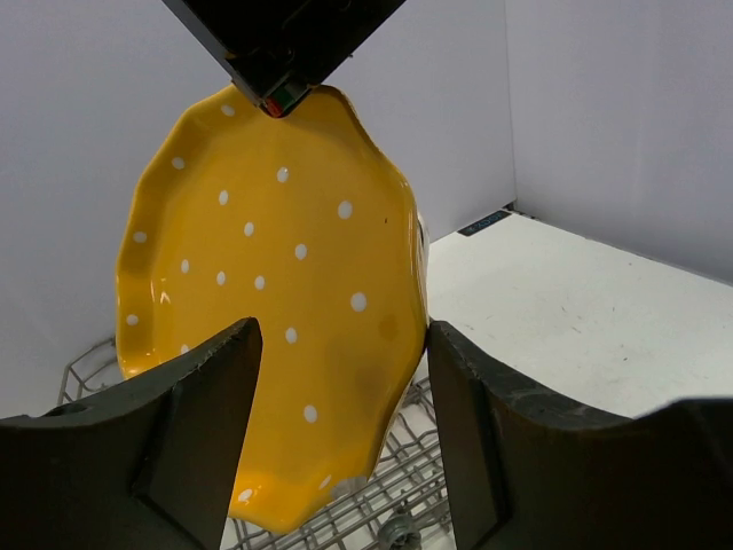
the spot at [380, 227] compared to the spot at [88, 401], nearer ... The spot at [88, 401]
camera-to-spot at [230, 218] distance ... 219 mm
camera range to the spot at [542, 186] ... 823 mm
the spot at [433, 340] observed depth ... 136 mm
